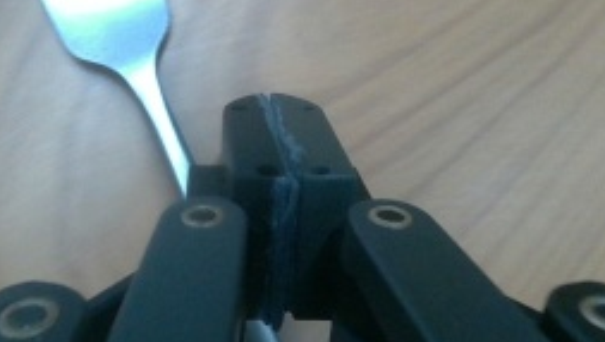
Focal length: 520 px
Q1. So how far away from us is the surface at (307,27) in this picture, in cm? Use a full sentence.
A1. Looking through the camera, the surface at (307,27) is about 11.9 cm away.

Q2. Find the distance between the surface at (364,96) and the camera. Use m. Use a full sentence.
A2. In this image, the depth of the surface at (364,96) is roughly 0.121 m.

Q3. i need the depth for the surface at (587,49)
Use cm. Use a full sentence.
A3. The camera sees the surface at (587,49) at a depth of 14.0 cm.

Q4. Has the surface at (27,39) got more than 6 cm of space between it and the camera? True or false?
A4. True.

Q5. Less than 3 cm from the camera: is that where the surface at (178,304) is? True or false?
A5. False.

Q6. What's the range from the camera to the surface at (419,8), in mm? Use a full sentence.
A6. The camera sees the surface at (419,8) at a depth of 127 mm.

